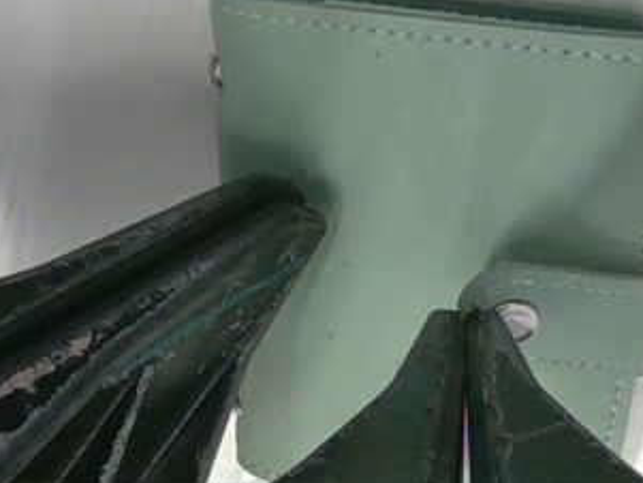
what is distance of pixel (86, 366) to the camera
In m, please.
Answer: 0.138 m.
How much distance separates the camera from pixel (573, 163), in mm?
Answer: 147 mm.
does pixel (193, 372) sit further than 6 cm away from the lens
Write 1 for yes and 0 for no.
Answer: 1
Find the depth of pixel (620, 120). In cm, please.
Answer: 14.2 cm.
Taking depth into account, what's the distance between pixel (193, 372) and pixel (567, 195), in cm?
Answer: 6.8 cm.
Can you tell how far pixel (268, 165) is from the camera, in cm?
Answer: 16.7 cm.
